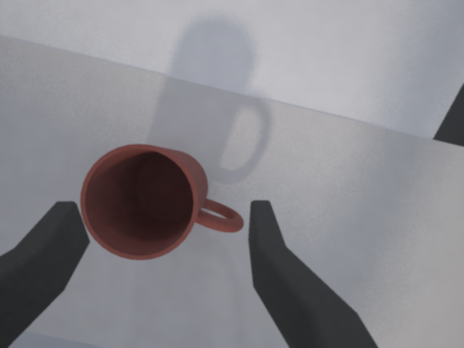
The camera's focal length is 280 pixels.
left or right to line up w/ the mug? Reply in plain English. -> With the gripper as reference, the mug sits to the left.
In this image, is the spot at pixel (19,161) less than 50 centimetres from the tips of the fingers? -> yes
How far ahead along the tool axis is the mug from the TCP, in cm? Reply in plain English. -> Counting only the direction the gripper points, the mug is ahead of the jaw tips by 13.9 centimetres.
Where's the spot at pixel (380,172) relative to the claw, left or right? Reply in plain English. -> Relative to my fingers, the spot at pixel (380,172) is on my right.
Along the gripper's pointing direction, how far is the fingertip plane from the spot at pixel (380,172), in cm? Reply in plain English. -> For the fingertips to be even with the spot at pixel (380,172), the arm must advance 15.5 centimetres.
